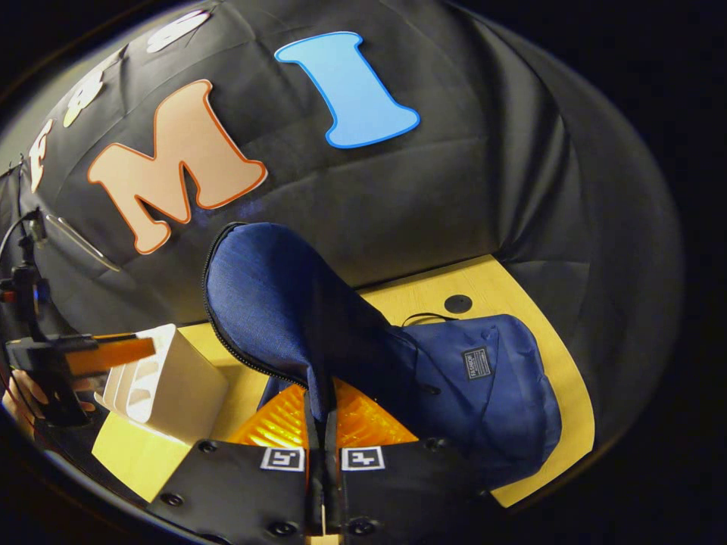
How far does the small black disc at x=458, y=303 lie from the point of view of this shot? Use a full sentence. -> From where the picture was taken, the small black disc at x=458, y=303 is about 17.3 inches away.
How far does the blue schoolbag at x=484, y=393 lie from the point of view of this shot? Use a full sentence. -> From where the picture was taken, the blue schoolbag at x=484, y=393 is about 9.4 inches away.
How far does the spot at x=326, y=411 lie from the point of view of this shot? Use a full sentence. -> From where the picture was taken, the spot at x=326, y=411 is about 3.7 inches away.
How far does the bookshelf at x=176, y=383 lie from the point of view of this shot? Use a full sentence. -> From where the picture was taken, the bookshelf at x=176, y=383 is about 10.7 inches away.
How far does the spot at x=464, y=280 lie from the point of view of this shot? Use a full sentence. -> From where the picture was taken, the spot at x=464, y=280 is about 19.1 inches away.
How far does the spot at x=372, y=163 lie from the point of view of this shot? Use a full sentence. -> From where the picture was taken, the spot at x=372, y=163 is about 14.4 inches away.
